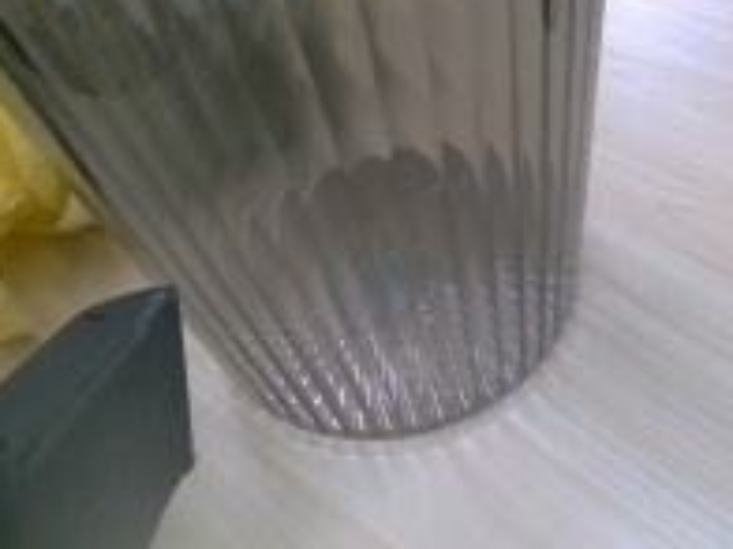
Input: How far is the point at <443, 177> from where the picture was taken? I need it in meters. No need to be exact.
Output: 0.21 meters
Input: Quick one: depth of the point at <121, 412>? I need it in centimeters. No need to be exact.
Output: 8 centimeters
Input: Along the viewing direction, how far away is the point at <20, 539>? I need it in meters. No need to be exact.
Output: 0.07 meters
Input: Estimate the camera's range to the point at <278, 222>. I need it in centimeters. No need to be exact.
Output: 21 centimeters
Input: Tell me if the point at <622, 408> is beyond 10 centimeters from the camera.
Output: yes
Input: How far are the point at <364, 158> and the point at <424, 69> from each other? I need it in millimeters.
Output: 27 millimeters
